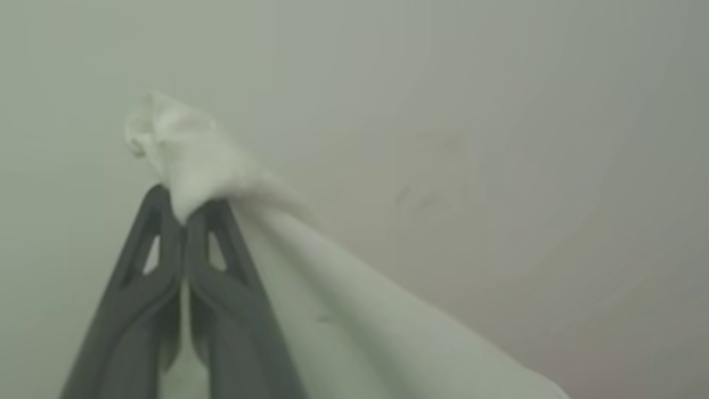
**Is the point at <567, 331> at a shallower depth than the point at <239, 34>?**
no

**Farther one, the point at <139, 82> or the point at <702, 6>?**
the point at <702, 6>

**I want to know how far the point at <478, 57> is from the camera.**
269 mm

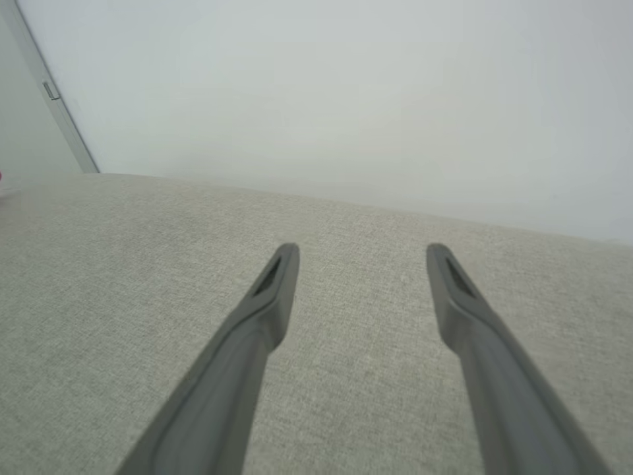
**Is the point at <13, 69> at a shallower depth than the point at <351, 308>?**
no

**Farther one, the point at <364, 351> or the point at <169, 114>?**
the point at <169, 114>

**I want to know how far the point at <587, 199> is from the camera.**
373 mm

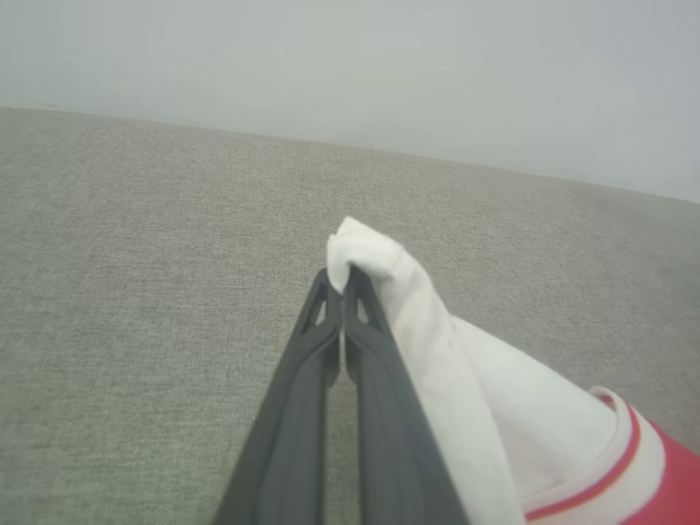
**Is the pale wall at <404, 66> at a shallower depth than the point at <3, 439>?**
no

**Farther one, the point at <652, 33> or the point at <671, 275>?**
the point at <652, 33>

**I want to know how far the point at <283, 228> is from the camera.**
231 mm

